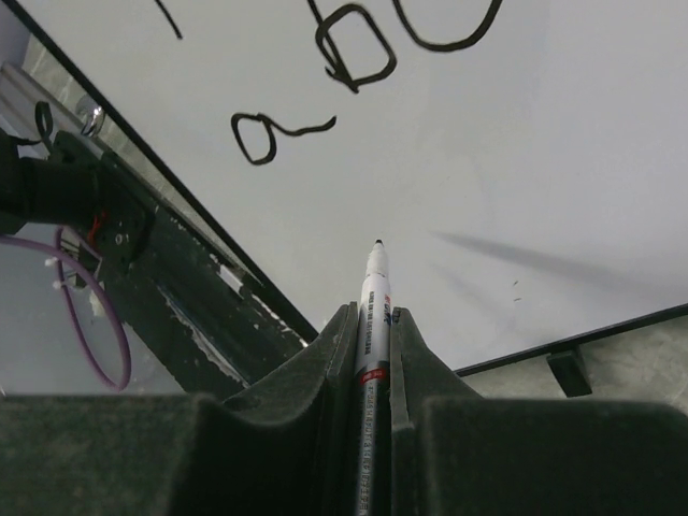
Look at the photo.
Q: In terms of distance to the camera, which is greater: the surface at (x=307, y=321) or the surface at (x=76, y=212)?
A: surface at (x=76, y=212)
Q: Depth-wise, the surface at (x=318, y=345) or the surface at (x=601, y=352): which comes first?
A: surface at (x=318, y=345)
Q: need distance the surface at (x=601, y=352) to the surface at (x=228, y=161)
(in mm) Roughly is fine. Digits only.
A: 211
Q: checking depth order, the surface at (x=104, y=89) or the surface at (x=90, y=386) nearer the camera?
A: surface at (x=104, y=89)
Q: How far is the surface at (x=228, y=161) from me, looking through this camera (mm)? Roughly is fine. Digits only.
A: 227
